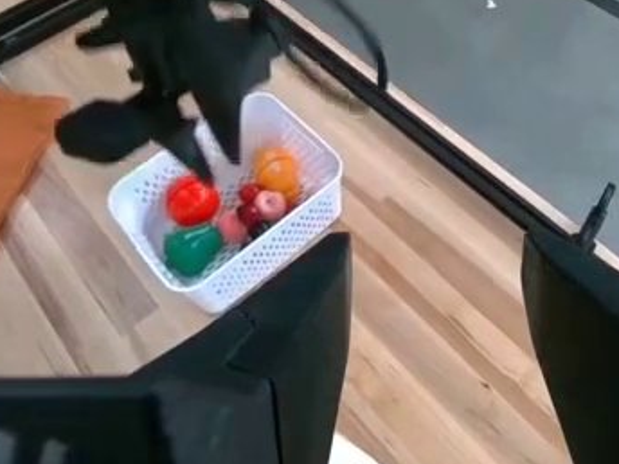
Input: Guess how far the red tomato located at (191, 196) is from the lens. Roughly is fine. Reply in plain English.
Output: Seen from the camera, the red tomato located at (191, 196) lies at a depth of 0.59 metres.
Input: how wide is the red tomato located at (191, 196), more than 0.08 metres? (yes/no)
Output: No.
